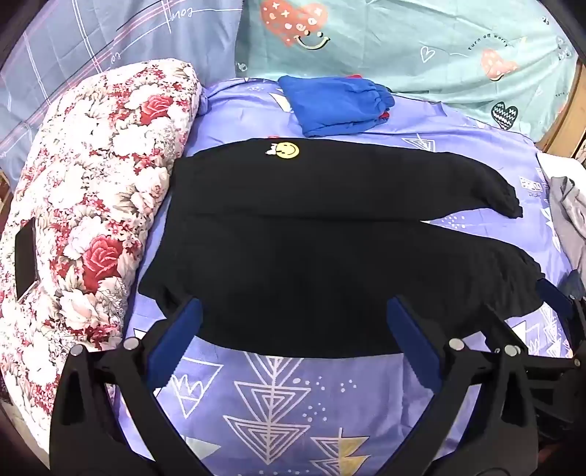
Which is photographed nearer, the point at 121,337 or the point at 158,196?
the point at 121,337

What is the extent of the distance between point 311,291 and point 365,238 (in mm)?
113

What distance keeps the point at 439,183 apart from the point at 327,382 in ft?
1.27

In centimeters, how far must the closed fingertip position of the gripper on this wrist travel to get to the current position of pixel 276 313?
16.8

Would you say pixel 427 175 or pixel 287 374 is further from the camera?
pixel 427 175

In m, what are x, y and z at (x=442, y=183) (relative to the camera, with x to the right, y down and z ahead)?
(0.291, -0.096, 0.356)

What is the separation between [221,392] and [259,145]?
0.41 m

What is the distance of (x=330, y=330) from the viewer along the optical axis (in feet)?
0.89

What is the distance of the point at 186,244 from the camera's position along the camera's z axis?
0.32 m

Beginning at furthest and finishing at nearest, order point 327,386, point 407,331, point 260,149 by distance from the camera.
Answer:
point 260,149 → point 327,386 → point 407,331

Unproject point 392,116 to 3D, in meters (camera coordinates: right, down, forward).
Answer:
(0.243, -0.283, 0.453)

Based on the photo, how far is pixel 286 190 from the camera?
356 millimetres

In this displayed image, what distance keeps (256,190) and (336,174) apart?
0.452ft

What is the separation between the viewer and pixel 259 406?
222 mm

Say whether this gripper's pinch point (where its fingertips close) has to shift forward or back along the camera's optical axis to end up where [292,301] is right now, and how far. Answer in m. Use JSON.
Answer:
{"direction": "forward", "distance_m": 0.159}

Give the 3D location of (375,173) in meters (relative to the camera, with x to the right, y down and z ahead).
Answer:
(0.147, -0.106, 0.369)

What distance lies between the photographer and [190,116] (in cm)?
40.2

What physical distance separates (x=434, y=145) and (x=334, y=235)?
35.2 centimetres

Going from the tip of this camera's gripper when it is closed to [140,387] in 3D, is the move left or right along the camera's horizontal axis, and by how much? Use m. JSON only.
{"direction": "left", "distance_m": 0.045}

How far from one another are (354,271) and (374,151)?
0.772 feet

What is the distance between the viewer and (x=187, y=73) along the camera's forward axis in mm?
354

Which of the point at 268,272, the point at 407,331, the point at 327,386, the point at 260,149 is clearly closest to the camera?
the point at 407,331

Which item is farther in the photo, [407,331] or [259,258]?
[259,258]

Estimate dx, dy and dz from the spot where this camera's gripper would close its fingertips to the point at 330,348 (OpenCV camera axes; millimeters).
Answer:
(51, 111, 130)

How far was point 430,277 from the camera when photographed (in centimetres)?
29.9

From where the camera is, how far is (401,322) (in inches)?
3.64

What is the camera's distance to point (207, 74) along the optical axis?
17.03 inches
